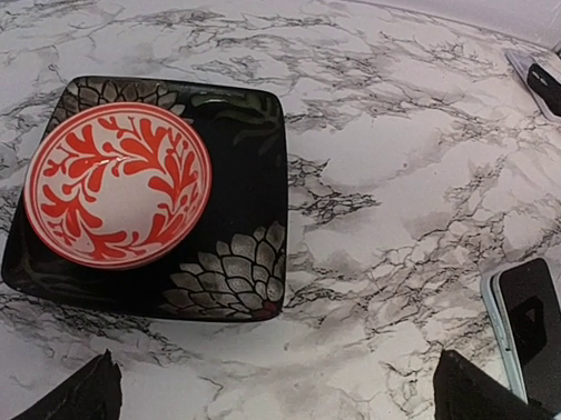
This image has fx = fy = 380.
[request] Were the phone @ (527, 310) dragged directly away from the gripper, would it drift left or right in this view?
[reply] right
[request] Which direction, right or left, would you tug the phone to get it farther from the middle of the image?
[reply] right
